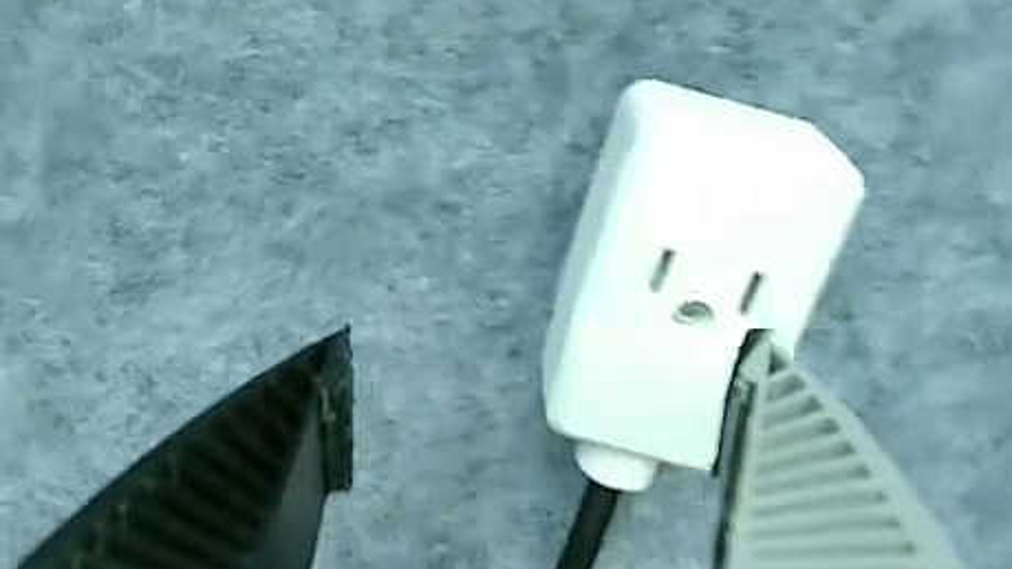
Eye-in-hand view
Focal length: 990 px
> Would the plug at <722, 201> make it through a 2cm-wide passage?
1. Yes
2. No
2.
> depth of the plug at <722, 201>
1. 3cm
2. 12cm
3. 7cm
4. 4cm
2.
